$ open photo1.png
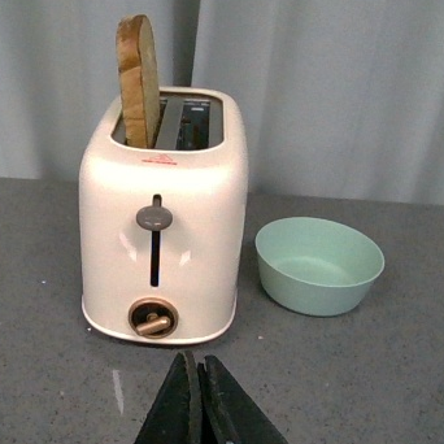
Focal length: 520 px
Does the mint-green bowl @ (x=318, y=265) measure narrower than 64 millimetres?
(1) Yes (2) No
2
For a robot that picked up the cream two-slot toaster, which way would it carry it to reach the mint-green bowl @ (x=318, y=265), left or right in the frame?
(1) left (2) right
2
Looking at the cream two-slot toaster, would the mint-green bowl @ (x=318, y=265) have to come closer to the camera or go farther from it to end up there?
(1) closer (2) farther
1
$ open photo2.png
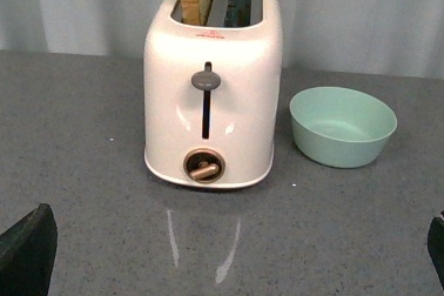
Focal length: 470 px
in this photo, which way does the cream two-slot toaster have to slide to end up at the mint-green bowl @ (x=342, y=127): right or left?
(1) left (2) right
2
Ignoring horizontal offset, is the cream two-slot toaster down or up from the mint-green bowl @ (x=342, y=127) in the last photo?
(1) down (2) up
2
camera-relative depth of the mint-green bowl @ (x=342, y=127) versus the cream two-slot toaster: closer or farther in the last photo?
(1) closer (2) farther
2
